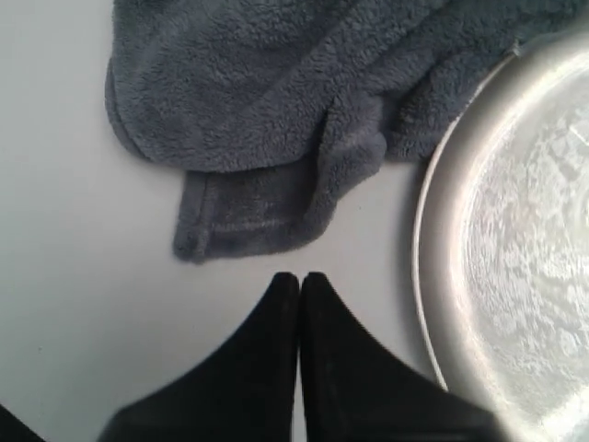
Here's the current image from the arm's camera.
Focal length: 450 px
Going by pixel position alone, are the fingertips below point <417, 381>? No.
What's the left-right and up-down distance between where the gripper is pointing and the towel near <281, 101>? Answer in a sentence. 0.006 m to the left and 0.045 m up should do it.
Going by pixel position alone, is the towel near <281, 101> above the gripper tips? Yes.
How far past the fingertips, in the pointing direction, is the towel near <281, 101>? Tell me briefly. Approx. 0.106 m.
